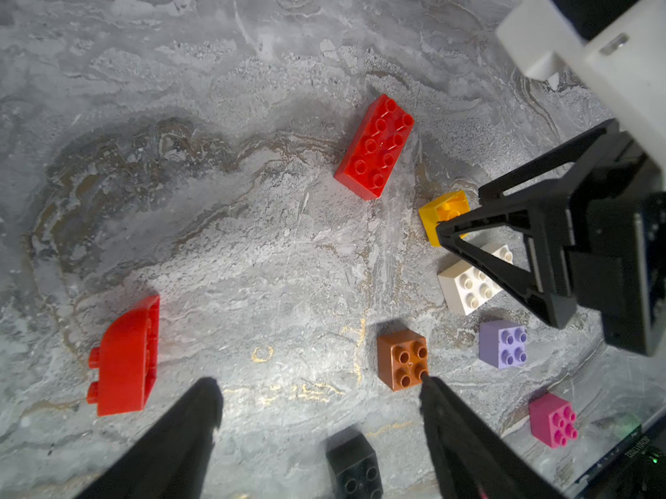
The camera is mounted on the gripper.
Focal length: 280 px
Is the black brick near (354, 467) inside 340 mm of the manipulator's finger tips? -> Yes
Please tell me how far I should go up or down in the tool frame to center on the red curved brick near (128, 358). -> Down: 21 mm
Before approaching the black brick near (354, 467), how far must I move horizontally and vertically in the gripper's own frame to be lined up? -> Right: 23 mm and down: 130 mm
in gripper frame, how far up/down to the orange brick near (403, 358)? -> Down: 77 mm
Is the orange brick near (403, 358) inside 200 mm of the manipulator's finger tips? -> Yes
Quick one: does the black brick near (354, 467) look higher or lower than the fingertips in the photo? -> Lower
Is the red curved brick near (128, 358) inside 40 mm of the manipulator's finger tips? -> No
